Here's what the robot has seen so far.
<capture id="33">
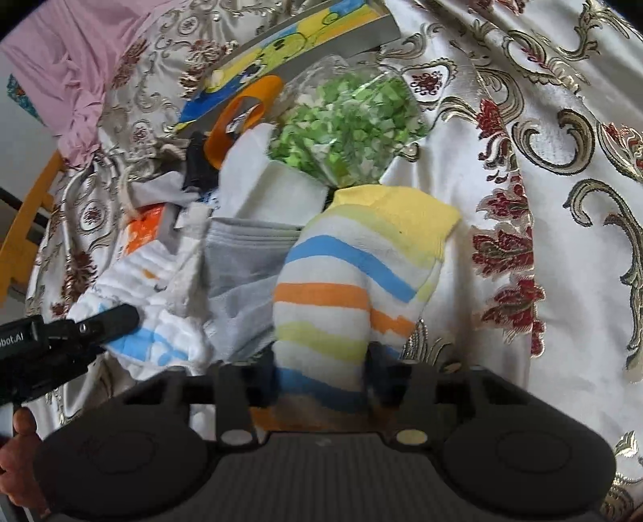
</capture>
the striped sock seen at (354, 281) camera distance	12.3 cm.
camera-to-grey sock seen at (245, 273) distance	17.1 cm.
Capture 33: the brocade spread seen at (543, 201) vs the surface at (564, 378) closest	The surface at (564, 378).
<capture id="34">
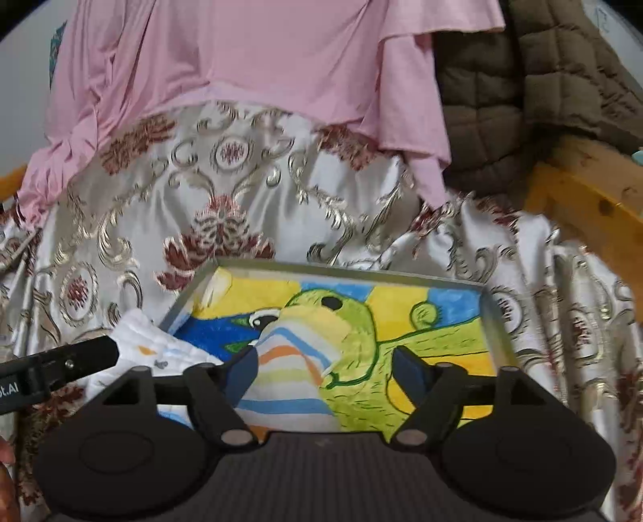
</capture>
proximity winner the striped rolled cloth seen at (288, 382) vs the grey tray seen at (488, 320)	The striped rolled cloth.
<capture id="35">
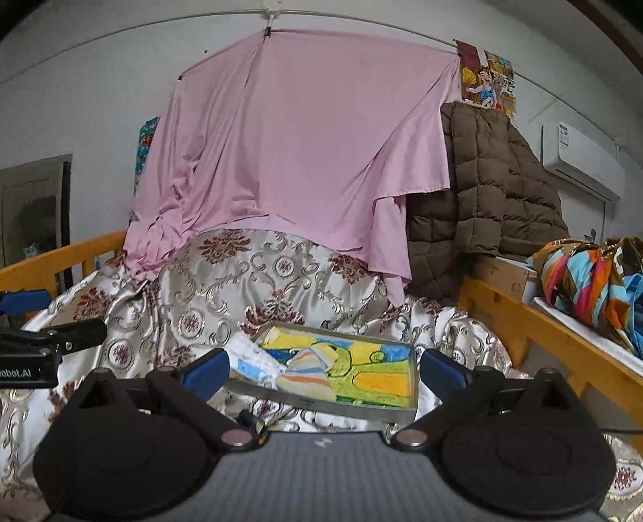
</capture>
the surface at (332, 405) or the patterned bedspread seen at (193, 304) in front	The surface at (332, 405).
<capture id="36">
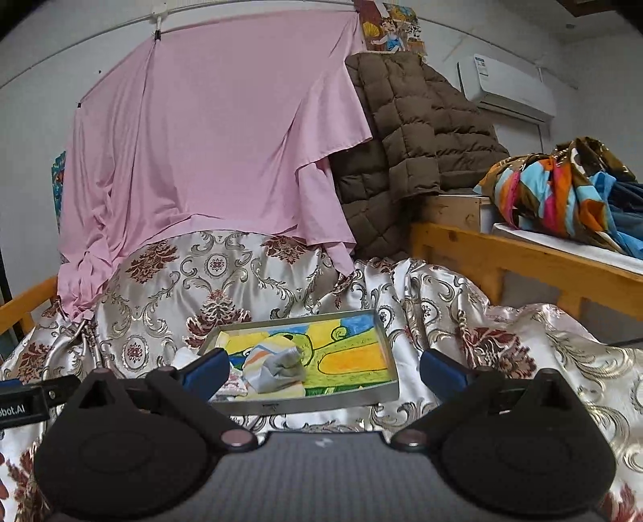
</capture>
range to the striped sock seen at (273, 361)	40.6 cm.
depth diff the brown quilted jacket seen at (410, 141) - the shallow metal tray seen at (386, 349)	15.6 cm.
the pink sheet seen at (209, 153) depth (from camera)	96.7 cm.
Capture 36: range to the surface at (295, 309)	68.1 cm.
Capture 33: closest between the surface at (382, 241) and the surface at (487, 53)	The surface at (382, 241).
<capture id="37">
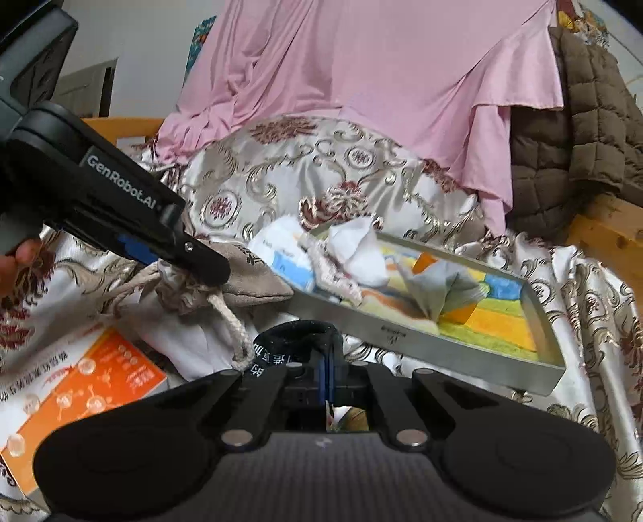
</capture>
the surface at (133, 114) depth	100.6 cm.
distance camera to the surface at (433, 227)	51.0 cm.
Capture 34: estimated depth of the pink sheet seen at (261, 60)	59.2 cm.
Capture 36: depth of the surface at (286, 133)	102.6 cm.
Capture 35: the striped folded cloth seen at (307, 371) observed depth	52.3 cm.
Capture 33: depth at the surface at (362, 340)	11.6 cm.
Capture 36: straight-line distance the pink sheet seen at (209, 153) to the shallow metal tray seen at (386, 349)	92.0 cm.
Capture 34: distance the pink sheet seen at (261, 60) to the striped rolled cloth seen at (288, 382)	74.7 cm.
